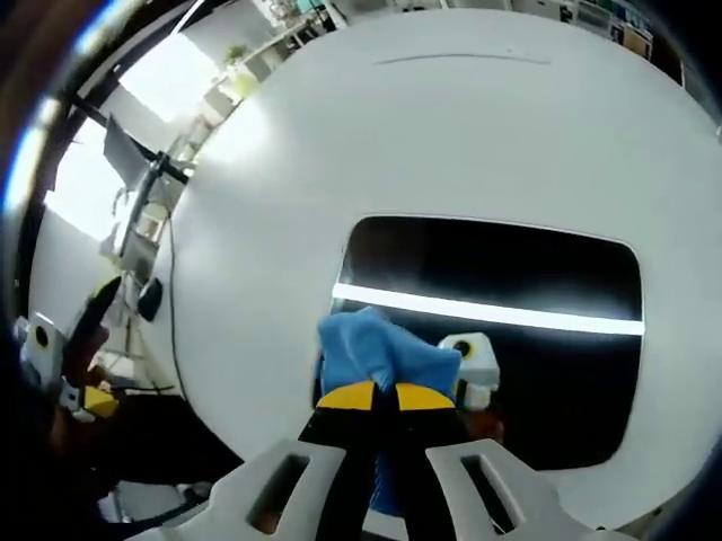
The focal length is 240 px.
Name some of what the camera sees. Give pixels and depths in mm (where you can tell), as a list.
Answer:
- white table (260, 225): 235 mm
- mirror (564, 372)
- bunched blue cleaning cloth (378, 352): 111 mm

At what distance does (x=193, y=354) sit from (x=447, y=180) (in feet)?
1.117

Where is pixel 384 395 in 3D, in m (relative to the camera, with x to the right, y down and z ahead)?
(0.005, 0.054, 0.099)

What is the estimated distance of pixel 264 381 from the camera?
0.578 ft

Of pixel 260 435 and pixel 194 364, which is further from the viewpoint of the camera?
pixel 194 364

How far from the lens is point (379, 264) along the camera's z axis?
0.164m

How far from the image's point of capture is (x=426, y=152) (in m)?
0.187

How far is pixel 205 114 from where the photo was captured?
2.837 meters

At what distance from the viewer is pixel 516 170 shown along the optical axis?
0.152 metres

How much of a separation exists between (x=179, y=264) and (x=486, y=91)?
0.509 m

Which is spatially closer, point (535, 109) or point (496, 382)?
point (496, 382)

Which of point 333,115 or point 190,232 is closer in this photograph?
point 333,115

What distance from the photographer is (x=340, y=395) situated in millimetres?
93

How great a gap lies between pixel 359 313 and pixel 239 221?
0.222 meters

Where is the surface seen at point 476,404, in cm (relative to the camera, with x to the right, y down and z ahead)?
(5.6, 7.0, 10.8)

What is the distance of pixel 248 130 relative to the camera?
36.5 centimetres

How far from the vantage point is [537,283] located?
0.122 metres

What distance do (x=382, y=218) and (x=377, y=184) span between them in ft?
0.133
